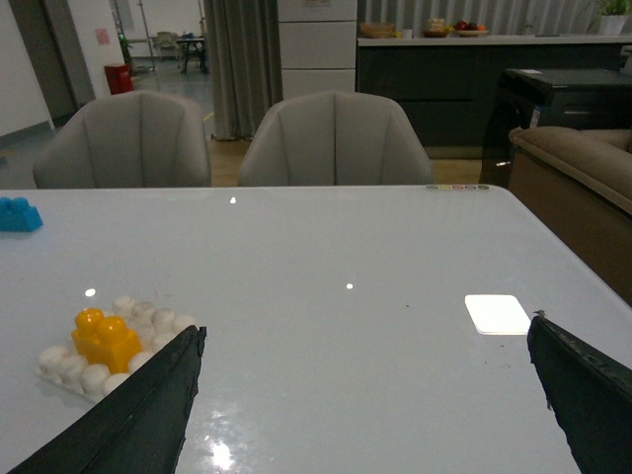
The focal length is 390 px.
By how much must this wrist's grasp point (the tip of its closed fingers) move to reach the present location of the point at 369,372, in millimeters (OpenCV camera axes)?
(50, 119, 324)

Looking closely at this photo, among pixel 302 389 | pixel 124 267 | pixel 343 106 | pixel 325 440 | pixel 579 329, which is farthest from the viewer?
pixel 343 106

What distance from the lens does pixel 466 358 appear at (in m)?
0.440

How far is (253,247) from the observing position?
0.664 meters

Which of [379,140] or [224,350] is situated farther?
[379,140]

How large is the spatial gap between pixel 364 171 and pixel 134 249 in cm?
58.2

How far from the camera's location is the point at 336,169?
39.63 inches

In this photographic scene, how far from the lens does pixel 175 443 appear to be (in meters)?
0.086

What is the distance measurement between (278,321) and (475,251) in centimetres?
35.3

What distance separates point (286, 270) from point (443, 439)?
32.6cm

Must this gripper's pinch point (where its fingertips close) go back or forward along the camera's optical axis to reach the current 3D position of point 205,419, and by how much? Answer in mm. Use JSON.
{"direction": "forward", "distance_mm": 274}

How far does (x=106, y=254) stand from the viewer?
0.645 meters

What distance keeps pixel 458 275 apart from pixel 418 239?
0.118 meters

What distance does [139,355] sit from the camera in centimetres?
40.1

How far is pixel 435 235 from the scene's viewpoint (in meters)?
0.696

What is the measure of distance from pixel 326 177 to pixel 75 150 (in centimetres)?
64.3

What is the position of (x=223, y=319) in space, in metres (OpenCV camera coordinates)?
(-0.118, 0.099, 0.501)

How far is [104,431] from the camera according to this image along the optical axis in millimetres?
66

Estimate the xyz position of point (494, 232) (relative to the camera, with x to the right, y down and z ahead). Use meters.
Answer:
(0.320, -0.017, 0.706)

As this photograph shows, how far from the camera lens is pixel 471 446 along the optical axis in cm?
35.0

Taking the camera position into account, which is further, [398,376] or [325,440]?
[398,376]

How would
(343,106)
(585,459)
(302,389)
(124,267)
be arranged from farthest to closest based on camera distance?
(343,106) > (124,267) > (302,389) > (585,459)

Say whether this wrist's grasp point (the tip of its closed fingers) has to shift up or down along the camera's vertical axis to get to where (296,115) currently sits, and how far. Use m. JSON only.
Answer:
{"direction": "up", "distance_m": 0.338}

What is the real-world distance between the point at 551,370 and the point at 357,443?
1.004 ft

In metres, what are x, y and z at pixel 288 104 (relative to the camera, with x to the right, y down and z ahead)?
(-0.069, -0.343, 0.977)

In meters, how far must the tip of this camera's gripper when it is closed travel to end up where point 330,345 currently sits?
0.375
